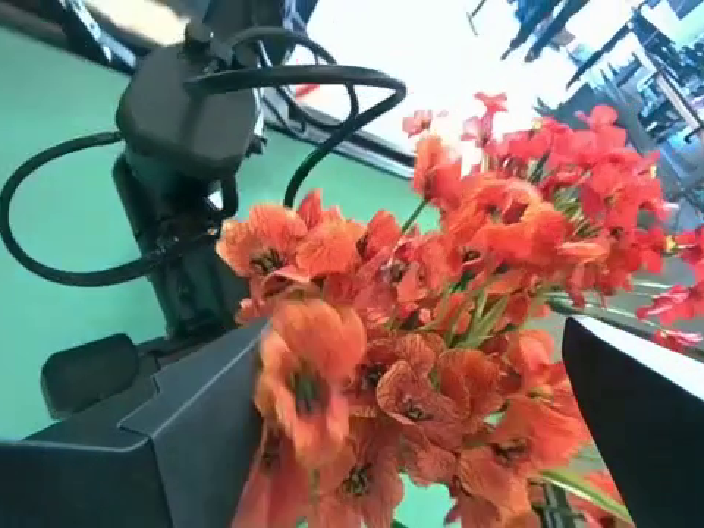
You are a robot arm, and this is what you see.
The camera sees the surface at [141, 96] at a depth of 229 mm.
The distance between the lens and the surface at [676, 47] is 3164 mm.
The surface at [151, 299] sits 426 mm from the camera.
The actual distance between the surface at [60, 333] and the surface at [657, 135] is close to 3780 mm.
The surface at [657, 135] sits 3162 mm from the camera.
